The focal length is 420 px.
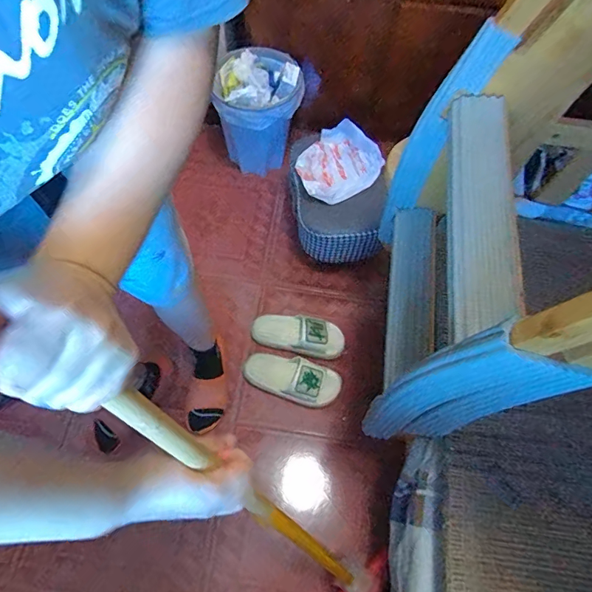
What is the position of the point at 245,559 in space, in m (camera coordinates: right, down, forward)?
(-0.110, 0.571, 0.920)

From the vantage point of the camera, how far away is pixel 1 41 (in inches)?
6.95

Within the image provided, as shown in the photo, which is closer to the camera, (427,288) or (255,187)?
(427,288)

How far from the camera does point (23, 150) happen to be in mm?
215

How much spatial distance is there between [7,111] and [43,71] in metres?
0.03

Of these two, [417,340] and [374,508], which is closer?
[417,340]

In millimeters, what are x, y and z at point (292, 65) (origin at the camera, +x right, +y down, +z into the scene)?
(-9, -613, 1126)

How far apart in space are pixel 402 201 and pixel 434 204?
0.08 m

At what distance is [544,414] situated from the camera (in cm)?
75.4

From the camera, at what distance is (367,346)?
1.12m

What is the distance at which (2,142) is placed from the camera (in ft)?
0.67

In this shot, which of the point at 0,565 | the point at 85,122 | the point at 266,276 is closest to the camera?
the point at 85,122

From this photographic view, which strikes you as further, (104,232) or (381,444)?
(381,444)

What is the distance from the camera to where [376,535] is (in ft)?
3.09

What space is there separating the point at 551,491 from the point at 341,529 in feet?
1.50

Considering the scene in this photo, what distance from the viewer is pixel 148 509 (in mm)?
335

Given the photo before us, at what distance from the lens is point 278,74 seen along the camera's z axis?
3.775 feet

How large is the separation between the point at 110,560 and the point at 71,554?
8.2cm

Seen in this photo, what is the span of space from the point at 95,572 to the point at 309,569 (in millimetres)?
454

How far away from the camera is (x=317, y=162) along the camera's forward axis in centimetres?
113.2

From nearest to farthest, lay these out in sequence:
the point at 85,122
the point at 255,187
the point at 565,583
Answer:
the point at 85,122, the point at 565,583, the point at 255,187

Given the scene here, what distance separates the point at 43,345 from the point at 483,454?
28.25 inches

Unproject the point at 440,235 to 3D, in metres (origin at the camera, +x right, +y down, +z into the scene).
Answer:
(0.273, -0.115, 0.803)
